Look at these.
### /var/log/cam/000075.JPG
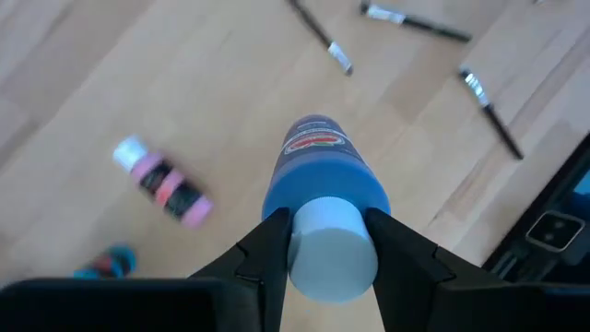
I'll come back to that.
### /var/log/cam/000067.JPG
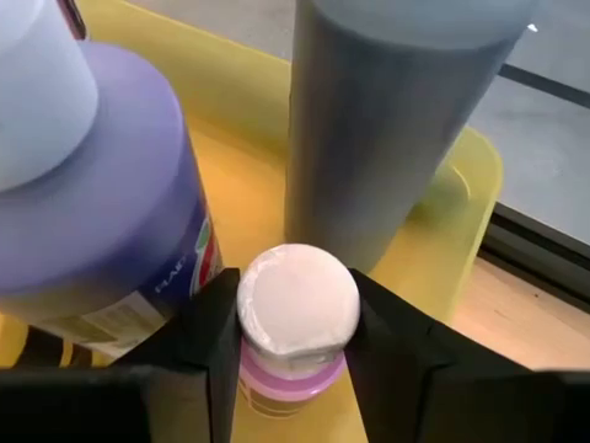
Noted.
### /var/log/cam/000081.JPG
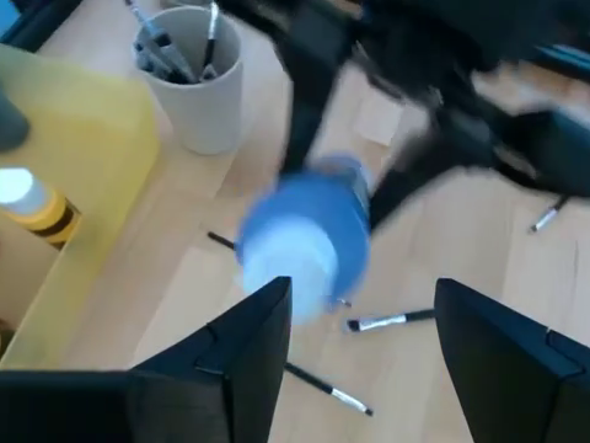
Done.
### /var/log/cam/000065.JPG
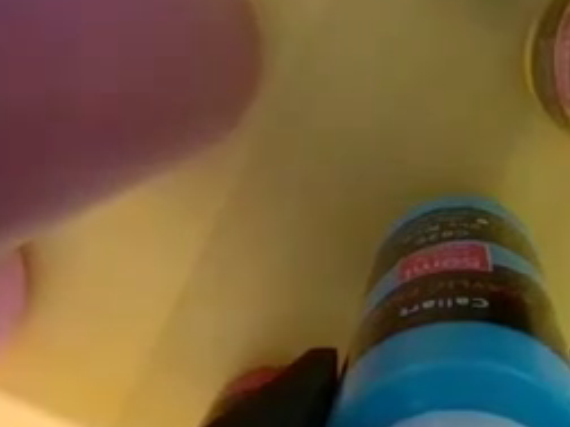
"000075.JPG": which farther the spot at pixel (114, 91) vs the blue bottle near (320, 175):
the spot at pixel (114, 91)
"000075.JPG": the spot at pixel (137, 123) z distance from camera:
11.6 in
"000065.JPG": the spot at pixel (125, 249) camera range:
6.5 in
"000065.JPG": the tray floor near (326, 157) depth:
6.0 in
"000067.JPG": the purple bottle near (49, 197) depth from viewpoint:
2.1 in
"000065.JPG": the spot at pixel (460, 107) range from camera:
5.7 in
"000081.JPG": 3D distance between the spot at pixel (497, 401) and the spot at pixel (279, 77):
16.5 in
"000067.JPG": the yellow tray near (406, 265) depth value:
7.7 in
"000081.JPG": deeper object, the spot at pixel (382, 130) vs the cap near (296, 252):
the spot at pixel (382, 130)
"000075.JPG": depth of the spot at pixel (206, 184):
12.2 in
